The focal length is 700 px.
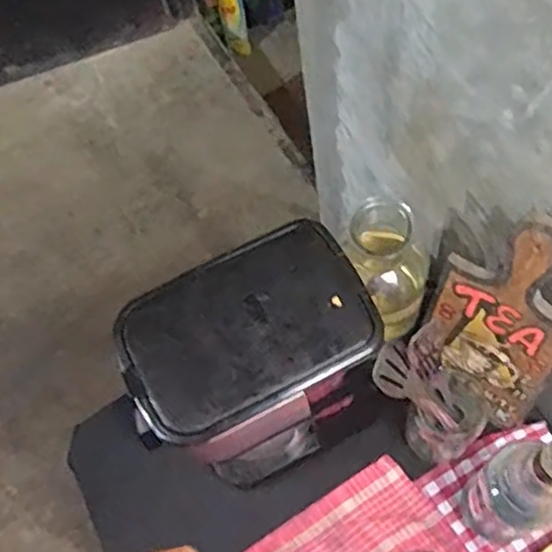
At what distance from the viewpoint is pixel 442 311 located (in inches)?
26.82

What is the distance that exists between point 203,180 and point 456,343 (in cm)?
119.1

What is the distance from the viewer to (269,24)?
245.4cm

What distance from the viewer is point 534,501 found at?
0.515 metres

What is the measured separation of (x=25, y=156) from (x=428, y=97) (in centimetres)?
144.8

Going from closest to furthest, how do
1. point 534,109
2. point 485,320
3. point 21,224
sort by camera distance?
point 534,109 → point 485,320 → point 21,224

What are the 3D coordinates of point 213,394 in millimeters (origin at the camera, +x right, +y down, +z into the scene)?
(-46, 92, 539)

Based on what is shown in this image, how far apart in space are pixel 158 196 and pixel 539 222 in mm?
1374

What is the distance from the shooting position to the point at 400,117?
0.759 metres

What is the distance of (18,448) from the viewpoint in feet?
5.226

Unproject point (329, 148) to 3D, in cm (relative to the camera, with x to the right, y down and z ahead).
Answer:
(8.2, -18.1, 102.1)

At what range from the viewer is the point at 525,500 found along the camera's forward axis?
0.520 m

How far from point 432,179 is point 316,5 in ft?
0.797

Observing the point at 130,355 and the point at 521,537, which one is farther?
the point at 521,537

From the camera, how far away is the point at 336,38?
808 mm

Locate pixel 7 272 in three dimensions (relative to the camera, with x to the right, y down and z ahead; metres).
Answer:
(-0.636, -0.001, 1.794)

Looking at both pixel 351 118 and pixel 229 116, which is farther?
pixel 229 116

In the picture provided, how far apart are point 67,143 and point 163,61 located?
35.2cm

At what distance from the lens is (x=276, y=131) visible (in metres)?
1.934

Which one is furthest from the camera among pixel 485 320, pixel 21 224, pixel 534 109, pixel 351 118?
pixel 21 224

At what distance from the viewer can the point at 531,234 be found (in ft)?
1.840

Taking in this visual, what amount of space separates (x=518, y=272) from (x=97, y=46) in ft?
5.627

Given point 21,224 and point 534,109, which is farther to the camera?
point 21,224
